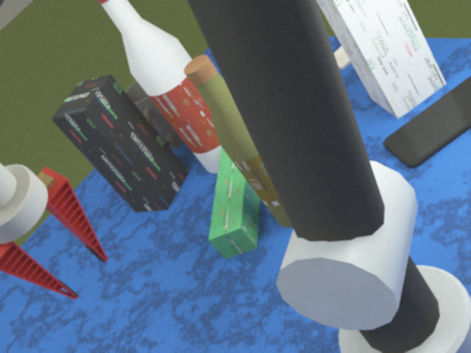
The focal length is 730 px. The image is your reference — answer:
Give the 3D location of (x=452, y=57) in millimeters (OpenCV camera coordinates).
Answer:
(277, -152, 929)

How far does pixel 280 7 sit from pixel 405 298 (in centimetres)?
28.3

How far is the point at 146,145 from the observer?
1011 mm

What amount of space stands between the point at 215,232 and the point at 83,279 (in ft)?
0.84

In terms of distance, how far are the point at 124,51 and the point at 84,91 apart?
2.69 metres

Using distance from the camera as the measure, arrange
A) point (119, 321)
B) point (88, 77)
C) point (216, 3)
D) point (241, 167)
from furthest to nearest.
point (88, 77) → point (119, 321) → point (241, 167) → point (216, 3)

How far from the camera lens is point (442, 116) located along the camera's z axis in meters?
0.84

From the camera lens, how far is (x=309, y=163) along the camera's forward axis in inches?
18.82

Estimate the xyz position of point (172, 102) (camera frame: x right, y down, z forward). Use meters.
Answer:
(-0.083, -0.097, 0.956)

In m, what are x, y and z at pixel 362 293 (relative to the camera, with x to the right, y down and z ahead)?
(0.094, 0.087, 0.538)

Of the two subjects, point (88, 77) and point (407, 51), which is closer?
point (407, 51)

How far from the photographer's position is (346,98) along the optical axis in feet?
1.58

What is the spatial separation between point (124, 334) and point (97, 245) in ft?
0.60

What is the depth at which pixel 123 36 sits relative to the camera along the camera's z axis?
92.6 cm

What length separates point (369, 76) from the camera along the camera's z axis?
88.5 centimetres

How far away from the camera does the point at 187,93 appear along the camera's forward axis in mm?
953

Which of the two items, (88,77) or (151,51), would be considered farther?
(88,77)

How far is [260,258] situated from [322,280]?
12.31 inches

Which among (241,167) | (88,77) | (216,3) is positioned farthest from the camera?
(88,77)

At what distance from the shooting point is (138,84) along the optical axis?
1.16 metres

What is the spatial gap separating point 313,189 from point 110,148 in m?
0.53

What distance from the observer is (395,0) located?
82.4 cm

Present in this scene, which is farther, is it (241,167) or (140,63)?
(140,63)
